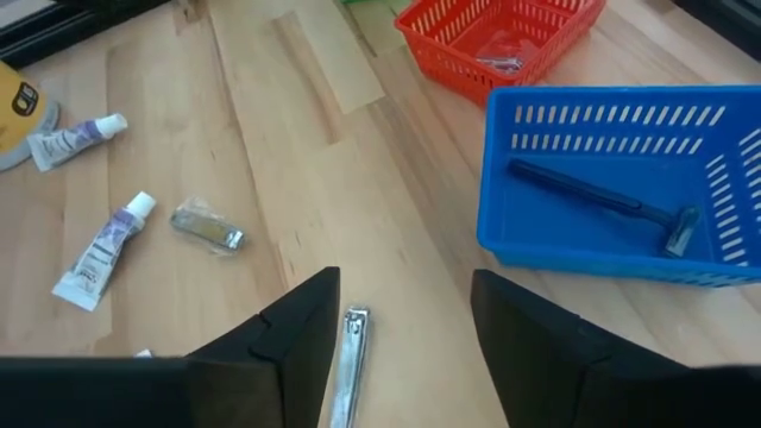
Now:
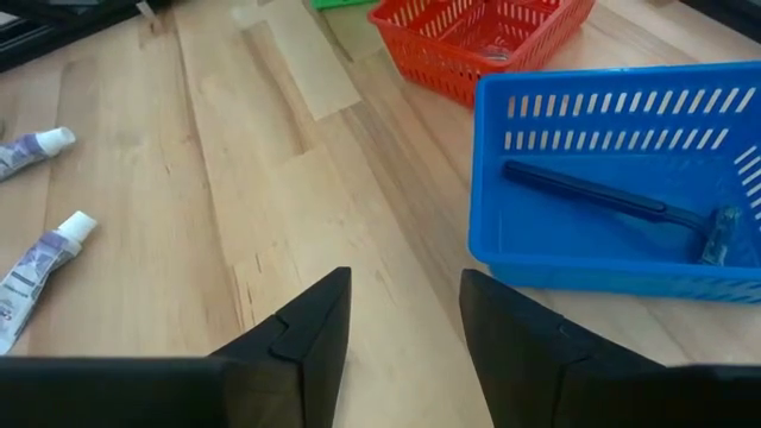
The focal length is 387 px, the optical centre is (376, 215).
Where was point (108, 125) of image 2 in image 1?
[155, 111]
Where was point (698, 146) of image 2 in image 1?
[677, 151]
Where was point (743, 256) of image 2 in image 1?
[701, 248]
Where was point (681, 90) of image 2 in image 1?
[664, 106]
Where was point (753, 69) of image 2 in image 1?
[724, 92]
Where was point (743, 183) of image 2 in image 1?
[711, 186]
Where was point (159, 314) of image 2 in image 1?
[217, 281]
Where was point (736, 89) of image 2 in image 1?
[709, 107]
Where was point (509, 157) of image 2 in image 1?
[514, 155]
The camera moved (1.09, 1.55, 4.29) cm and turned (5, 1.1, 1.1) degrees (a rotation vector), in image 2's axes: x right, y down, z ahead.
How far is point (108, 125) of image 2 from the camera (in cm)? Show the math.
In image 1: (155, 111)
Lens distortion: small
With the camera's turn undone = (155, 111) rotated by (-5, -1.1, -1.1) degrees = (148, 150)
Shift in x = 148 - 108 = 40 px
Pixels from centre = 148 - 376 = -228 px
Depth = (focal length * move right - pixels from centre * move ahead) / shift = (387 * 1.09 - (-228) * 4.29) / 40 = (421.83 - (-978.12)) / 40 = 1399.95 / 40 = 35.0 cm
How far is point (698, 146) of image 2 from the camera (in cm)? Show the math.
In image 1: (677, 151)
Lens distortion: small
With the camera's turn undone = (677, 151) rotated by (-5, -1.1, -1.1) degrees = (661, 180)
Shift in x = 661 - 698 = -37 px
Pixels from centre = 661 - 376 = 285 px
Depth = (focal length * move right - pixels from centre * move ahead) / shift = (387 * 1.09 - 285 * 4.29) / (-37) = (421.83 - 1222.65) / (-37) = -800.82 / (-37) = 21.6 cm
